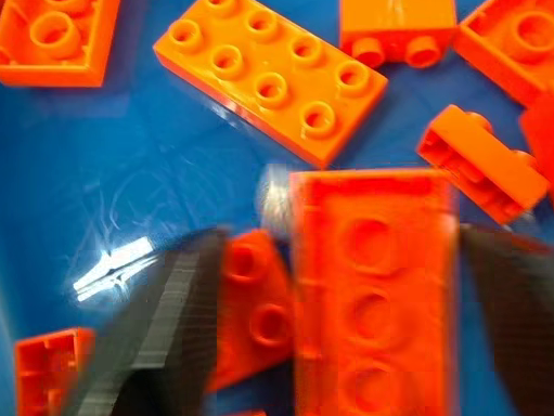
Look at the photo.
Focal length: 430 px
Depth of the point at [209, 138] from the viewer? Answer in cm. Answer in a sentence. I'd estimate 12.9 cm.
how far away is the point at [260, 140] from the camera in this shot
Answer in cm. Answer in a sentence. The depth is 12.7 cm.
Estimate the distance that separates the point at [260, 140] and the point at [257, 53]. Answer in cm. Tell me briefly. roughly 2.5 cm
distance camera the point at [279, 184]
Answer in cm. Tell me briefly. 12.3 cm, roughly.
